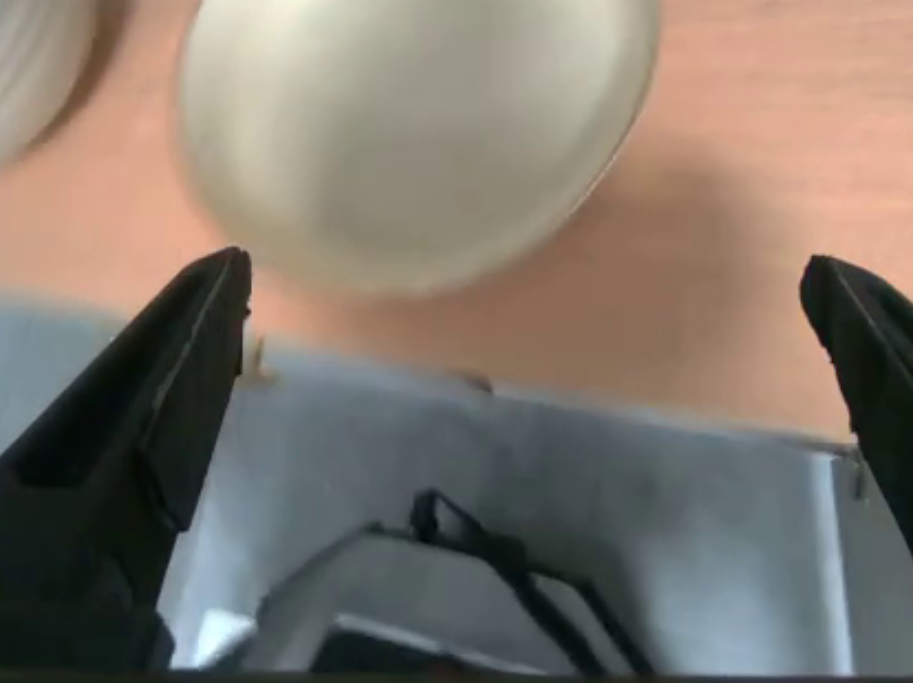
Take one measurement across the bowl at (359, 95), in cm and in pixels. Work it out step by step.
Physical size ≈ 14.4 cm
Endpoints: (179, 95), (642, 95)
Size in pixels = 642 − 179 = 463 px
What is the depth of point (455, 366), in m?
0.21
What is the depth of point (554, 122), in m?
0.23
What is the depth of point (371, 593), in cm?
76.6
